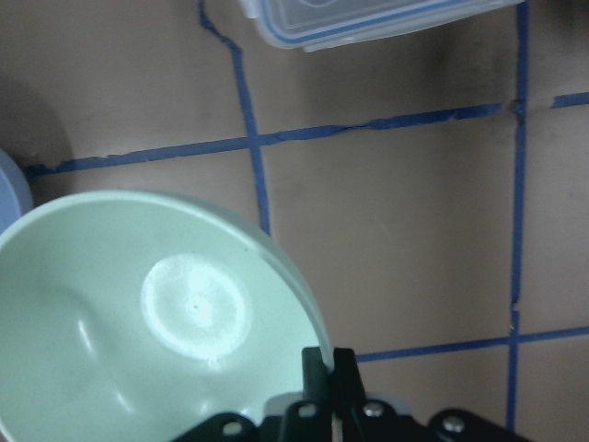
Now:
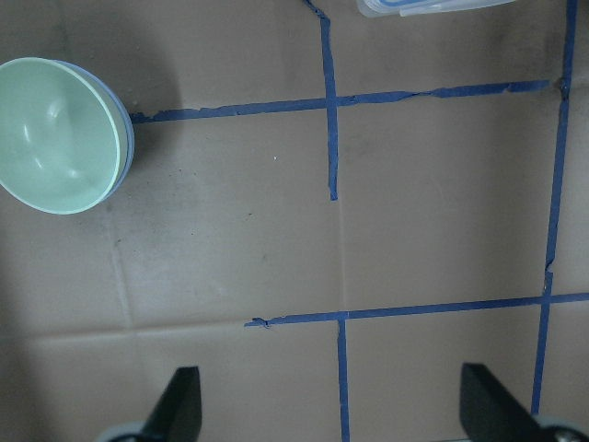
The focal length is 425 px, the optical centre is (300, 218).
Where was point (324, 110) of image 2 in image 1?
[246, 151]
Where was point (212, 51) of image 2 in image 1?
[112, 92]
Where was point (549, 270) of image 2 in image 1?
[515, 309]
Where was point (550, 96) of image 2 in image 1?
[504, 121]
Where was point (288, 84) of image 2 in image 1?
[202, 124]
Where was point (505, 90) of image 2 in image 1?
[451, 118]
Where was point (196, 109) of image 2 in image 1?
[102, 156]
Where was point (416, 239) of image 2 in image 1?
[363, 285]
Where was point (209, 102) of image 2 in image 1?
[116, 149]
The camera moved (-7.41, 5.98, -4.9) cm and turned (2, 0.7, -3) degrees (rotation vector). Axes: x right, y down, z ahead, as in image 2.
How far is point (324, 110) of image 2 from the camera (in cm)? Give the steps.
Same point in image 1: (246, 151)
Lens distortion: small
Corrected for the turn = (246, 151) rotated by (-2, -0.7, 3) degrees = (244, 163)
Disparity in x = 244 - 324 = -80 px
Pixels from centre = 244 - 300 = -56 px
Depth = (focal length * move right - pixels from centre * move ahead) / disparity = (425 * (-7.41) - (-56) * (-4.9)) / (-80) = (-3149.25 - 274.4) / (-80) = -3423.65 / (-80) = 42.8 cm
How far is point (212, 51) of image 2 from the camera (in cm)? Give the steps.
Same point in image 1: (112, 92)
Lens distortion: small
Corrected for the turn = (112, 92) rotated by (-2, -0.7, 3) degrees = (114, 98)
Disparity in x = 114 - 212 = -98 px
Pixels from centre = 114 - 300 = -186 px
Depth = (focal length * move right - pixels from centre * move ahead) / disparity = (425 * (-7.41) - (-186) * (-4.9)) / (-98) = (-3149.25 - 911.4) / (-98) = -4060.65 / (-98) = 41.4 cm
